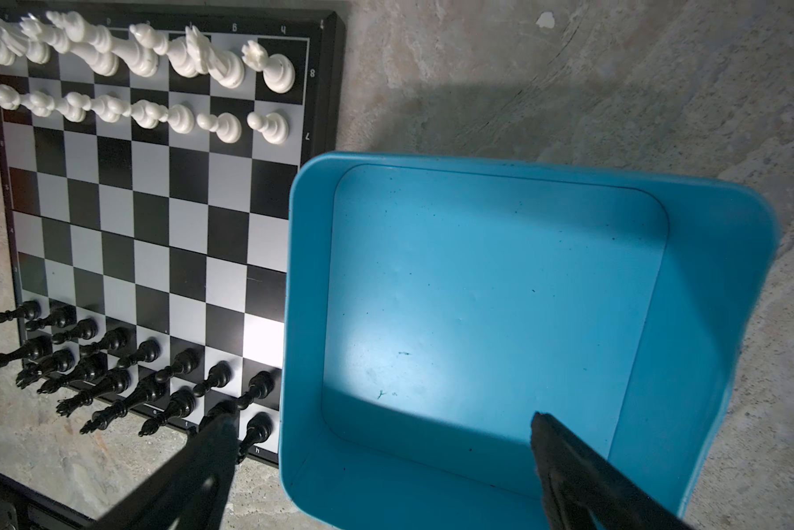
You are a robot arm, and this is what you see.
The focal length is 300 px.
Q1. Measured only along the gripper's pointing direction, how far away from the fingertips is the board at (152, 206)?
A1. 142 mm.

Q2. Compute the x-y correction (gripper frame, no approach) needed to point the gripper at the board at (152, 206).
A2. 159 mm to the left / 26 mm up.

